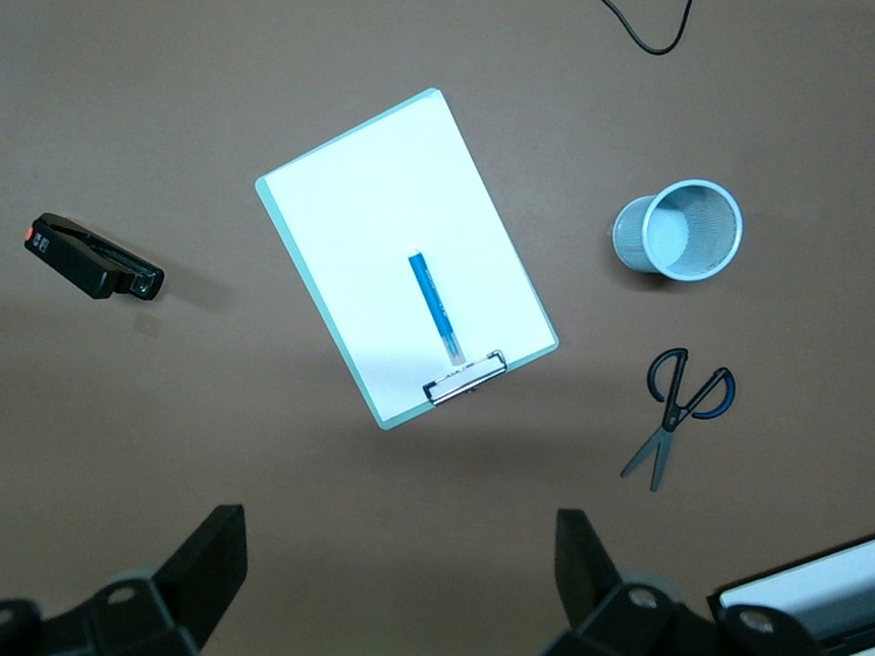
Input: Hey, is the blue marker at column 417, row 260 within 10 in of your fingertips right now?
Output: no
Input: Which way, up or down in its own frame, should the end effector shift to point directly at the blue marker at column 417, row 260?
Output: up
